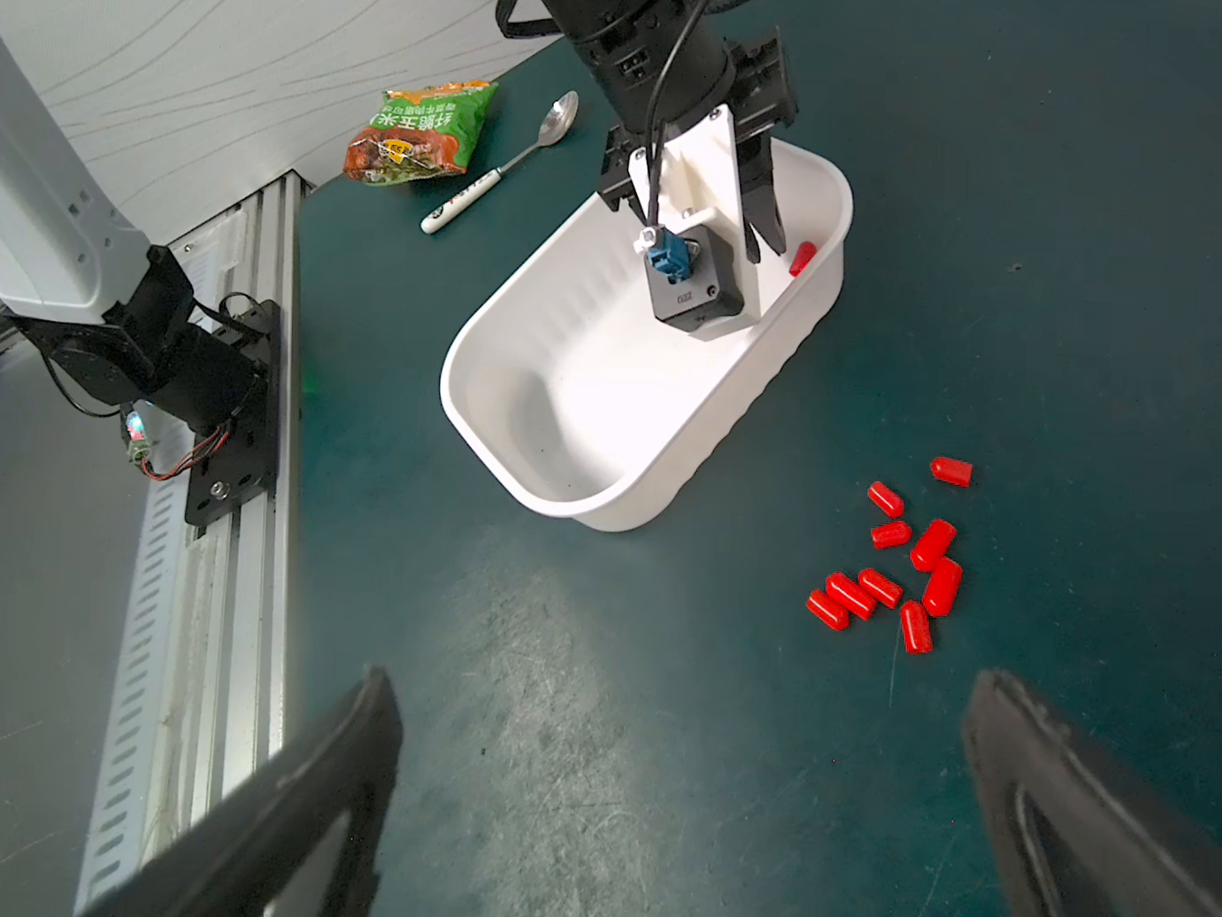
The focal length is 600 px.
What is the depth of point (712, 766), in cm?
27.5
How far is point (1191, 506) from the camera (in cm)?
27.4
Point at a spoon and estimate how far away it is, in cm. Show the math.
Pixel: (561, 114)
Opposite edges: (430, 233), (578, 102)
Size in the image = sqrt((578 - 430)**2 + (233 - 102)**2) = 198 px
Physical size ~ 18.5 cm
Distance from the camera = focal length * physical size / size in the image = 600 * 18.5 / 198 = 56.1 cm
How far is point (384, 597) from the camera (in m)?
0.373
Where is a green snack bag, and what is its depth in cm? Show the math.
Pixel: (419, 136)
Opposite edges: (351, 141), (481, 126)
Size in the image = sqrt((481 - 351)**2 + (141 - 126)**2) = 131 px
Physical size ~ 12.6 cm
Distance from the camera = focal length * physical size / size in the image = 600 * 12.6 / 131 = 57.7 cm
